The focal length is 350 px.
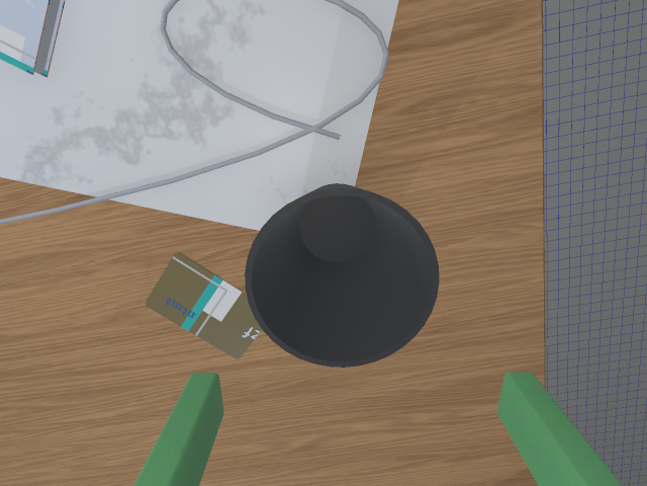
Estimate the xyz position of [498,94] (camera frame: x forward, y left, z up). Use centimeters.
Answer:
(22.6, -11.2, 9.4)

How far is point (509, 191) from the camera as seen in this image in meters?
0.244

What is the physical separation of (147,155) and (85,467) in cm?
29.8

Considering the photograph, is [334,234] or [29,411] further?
[29,411]

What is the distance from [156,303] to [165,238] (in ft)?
0.177

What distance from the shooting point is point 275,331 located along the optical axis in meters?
0.165

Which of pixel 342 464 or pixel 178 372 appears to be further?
pixel 342 464

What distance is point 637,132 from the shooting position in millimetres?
1006

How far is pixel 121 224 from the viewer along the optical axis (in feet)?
0.841

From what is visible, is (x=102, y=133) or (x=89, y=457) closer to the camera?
(x=102, y=133)

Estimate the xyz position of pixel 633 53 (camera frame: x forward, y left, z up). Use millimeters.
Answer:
(946, -826, 506)

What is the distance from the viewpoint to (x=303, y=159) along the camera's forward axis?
0.239 m

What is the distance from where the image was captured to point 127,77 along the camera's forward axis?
0.741ft

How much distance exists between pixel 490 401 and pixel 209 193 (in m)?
0.280

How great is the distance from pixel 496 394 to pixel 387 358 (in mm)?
98

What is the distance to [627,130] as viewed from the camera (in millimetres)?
1005

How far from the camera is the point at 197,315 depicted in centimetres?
27.7
